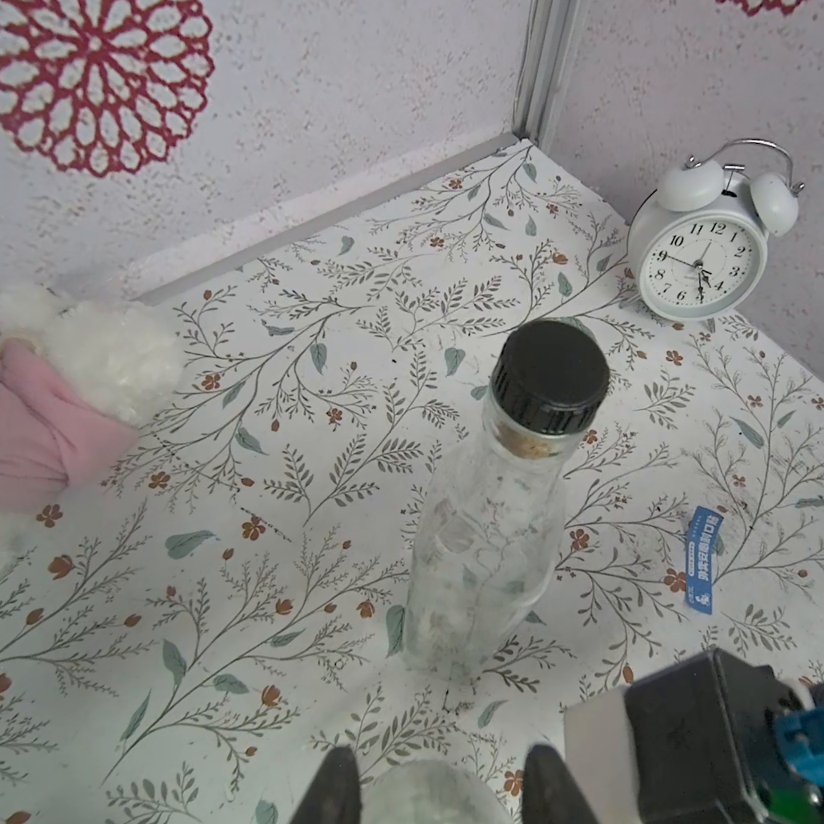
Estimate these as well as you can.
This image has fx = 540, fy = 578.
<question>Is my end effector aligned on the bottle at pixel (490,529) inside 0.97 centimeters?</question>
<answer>no</answer>
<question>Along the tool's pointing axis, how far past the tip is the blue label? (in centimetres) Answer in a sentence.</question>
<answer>The remaining forward travel before the fingers are even with the blue label is 28.9 centimeters.</answer>
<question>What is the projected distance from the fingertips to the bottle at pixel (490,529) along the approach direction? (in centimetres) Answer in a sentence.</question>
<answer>Looking down the gripper's axis, the fingertips are behind the bottle at pixel (490,529) by 9.9 centimeters.</answer>
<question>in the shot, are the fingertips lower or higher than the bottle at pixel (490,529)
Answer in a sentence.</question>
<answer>In the shot, the fingertips appear lower than the bottle at pixel (490,529).</answer>
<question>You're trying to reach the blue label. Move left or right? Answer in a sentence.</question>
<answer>The blue label is positioned to the gripper's right.</answer>
